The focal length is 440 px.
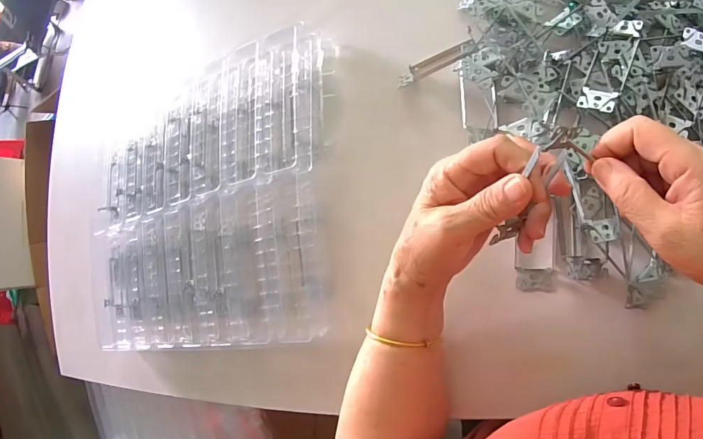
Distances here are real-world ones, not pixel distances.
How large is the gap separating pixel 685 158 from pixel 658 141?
0.020 metres

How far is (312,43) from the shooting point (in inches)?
17.99

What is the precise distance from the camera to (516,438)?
243 millimetres

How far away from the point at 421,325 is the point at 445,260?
0.072 m

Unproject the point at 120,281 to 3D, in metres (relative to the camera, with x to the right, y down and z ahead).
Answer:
(-0.357, 0.074, 0.587)

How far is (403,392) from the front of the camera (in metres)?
0.352

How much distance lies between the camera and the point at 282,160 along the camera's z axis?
46.0 cm

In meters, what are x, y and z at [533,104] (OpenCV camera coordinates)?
(0.149, -0.103, 0.339)

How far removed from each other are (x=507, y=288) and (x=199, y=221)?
0.359 metres

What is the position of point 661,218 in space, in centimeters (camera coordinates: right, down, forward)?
(17.3, -0.6, 20.1)

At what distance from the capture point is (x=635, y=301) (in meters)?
0.296

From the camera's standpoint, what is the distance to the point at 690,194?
192 millimetres

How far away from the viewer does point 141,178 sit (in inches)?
22.35

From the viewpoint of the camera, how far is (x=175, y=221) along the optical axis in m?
0.530

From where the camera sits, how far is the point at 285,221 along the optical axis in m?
0.453
